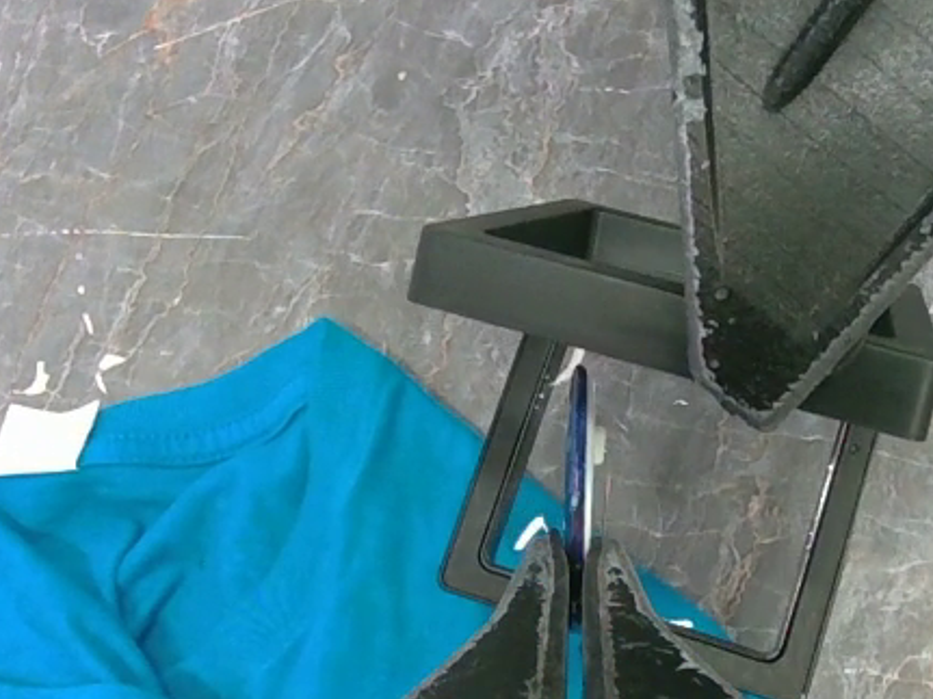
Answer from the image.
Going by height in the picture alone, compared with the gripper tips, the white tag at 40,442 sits higher.
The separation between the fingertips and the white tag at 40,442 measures 17.1 centimeters.
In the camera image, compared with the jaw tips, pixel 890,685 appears lower.
